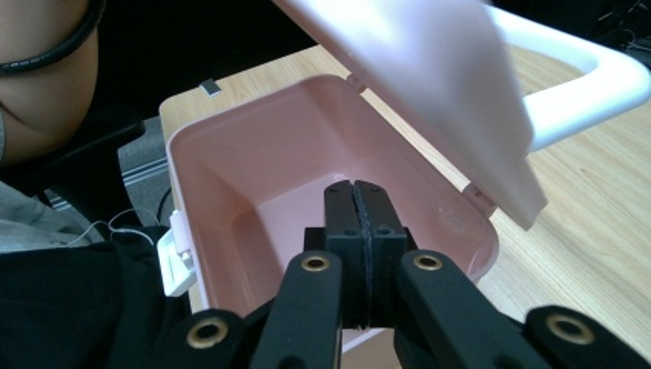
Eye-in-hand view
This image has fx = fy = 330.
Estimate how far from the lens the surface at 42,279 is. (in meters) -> 0.278
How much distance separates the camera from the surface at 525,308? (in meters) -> 0.269
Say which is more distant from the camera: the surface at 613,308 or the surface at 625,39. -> surface at 625,39
